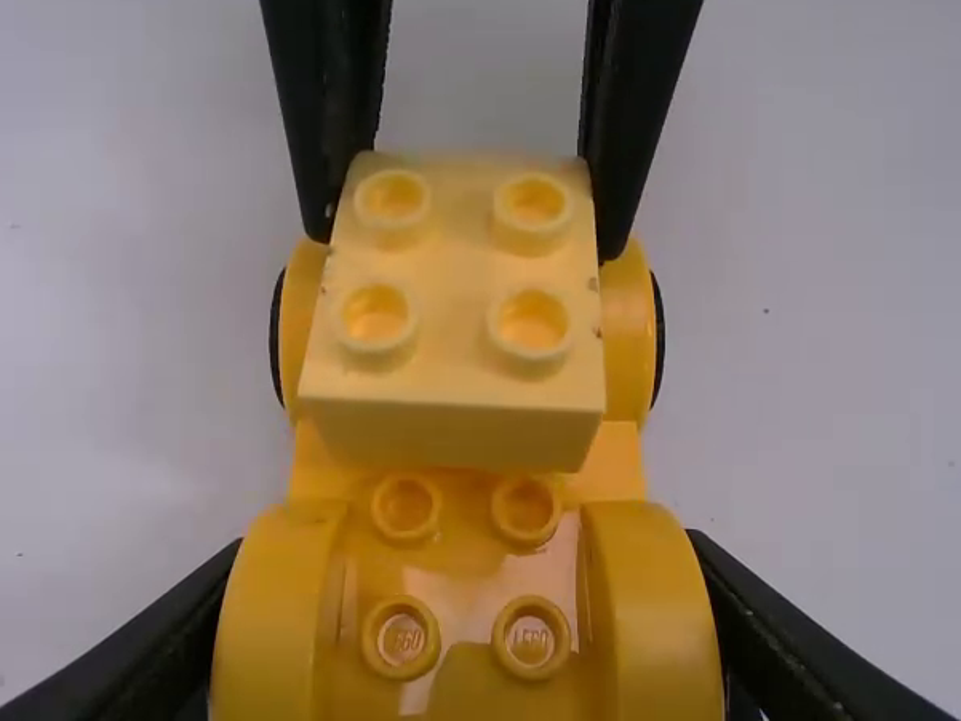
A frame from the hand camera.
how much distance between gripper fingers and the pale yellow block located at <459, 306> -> about 5 cm
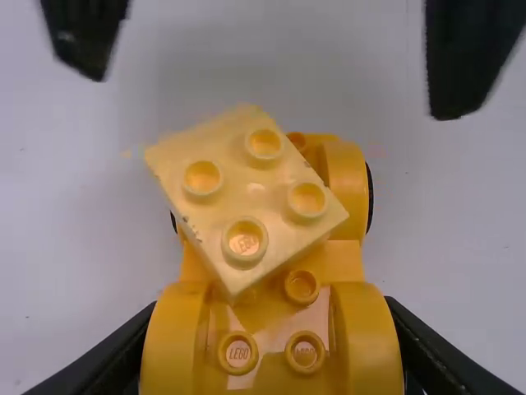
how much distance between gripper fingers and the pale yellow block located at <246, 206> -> about 4 cm
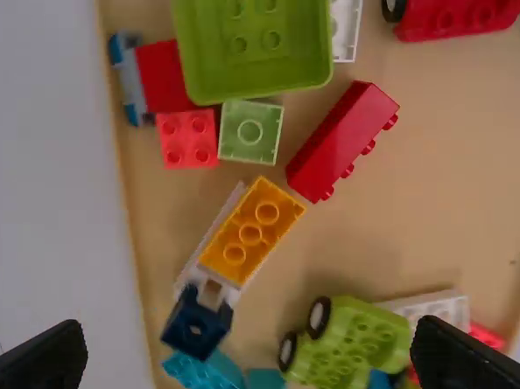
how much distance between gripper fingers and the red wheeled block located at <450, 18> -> about 17 cm
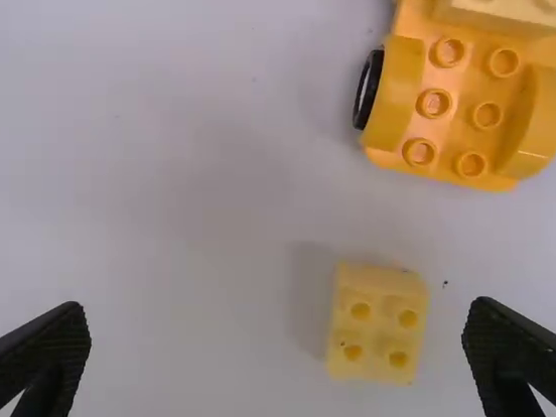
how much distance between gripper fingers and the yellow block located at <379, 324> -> about 6 cm
